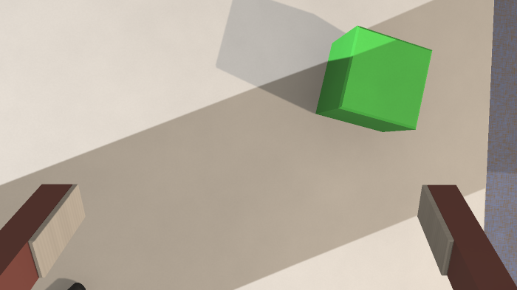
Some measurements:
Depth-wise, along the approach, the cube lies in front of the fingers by 12.7 centimetres.
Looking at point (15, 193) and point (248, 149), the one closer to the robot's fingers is point (248, 149).
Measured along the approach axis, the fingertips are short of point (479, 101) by 18.6 centimetres.
